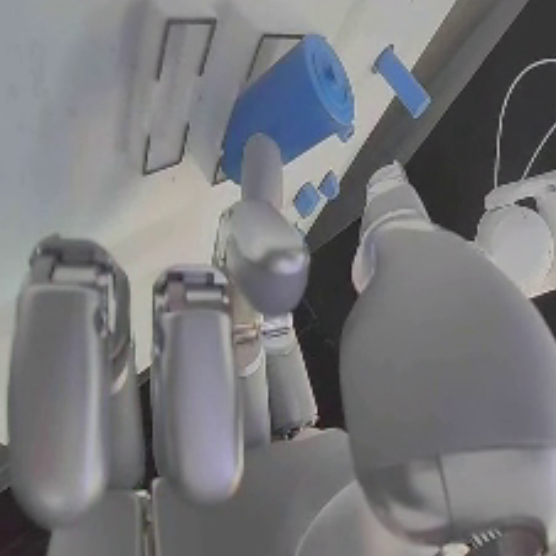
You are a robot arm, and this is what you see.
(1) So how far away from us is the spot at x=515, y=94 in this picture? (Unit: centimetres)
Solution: 52.7 centimetres
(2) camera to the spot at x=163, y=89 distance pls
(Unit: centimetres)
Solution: 10.0 centimetres
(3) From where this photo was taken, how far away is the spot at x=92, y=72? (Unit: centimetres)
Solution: 8.9 centimetres
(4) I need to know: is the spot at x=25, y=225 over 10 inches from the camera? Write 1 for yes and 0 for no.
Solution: 0
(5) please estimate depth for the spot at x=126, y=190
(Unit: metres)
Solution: 0.141 metres
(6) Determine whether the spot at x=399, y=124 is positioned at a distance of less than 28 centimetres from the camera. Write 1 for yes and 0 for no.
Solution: 0
